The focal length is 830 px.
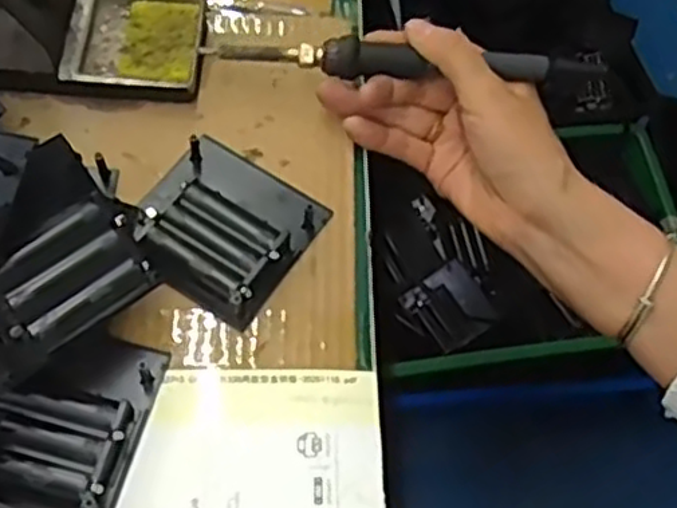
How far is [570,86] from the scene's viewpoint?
1.03 metres

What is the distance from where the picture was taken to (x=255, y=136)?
44.0cm

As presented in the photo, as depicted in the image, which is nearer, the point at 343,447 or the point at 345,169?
the point at 343,447

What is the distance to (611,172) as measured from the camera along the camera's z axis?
1.03m

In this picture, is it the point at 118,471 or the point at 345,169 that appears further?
the point at 345,169

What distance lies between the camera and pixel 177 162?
16.63 inches

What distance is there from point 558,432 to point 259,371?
811 mm

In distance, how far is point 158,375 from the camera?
14.76 inches

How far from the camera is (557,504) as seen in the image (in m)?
1.10

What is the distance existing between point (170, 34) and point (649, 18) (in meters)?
1.36

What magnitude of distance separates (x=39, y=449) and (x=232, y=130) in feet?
0.62

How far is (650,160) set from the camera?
1.01m

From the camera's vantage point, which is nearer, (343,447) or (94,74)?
(343,447)

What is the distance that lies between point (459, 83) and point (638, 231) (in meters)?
0.11

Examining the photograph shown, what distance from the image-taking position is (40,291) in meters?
0.33

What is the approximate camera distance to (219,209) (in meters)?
0.40

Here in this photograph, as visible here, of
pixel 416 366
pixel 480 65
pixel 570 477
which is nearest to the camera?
pixel 480 65

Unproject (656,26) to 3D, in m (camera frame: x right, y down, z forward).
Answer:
(0.607, -0.435, 1.578)

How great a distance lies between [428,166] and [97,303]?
0.20m

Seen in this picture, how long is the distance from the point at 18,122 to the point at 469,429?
0.86 metres

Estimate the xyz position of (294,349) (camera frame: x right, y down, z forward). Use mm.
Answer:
(-20, 44, 387)

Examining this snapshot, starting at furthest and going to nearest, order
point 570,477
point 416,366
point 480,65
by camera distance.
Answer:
point 570,477, point 416,366, point 480,65

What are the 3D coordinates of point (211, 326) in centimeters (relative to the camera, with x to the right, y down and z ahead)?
(-5.9, 3.4, 38.9)
